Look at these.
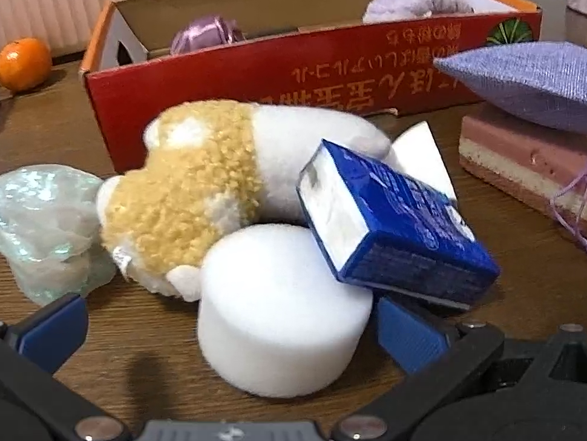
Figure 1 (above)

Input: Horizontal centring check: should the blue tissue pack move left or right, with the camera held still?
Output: left
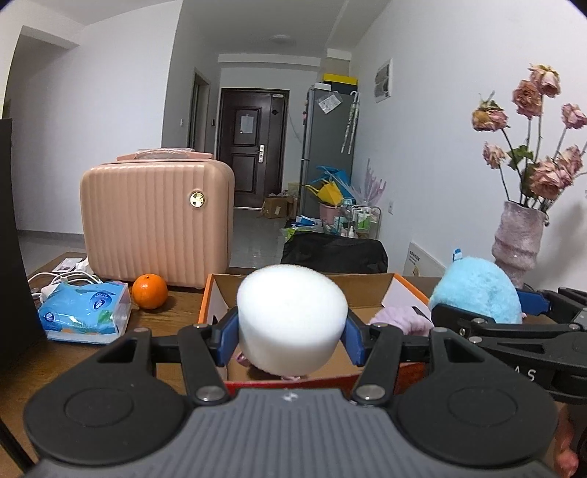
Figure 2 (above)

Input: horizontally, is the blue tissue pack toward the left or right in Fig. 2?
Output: left
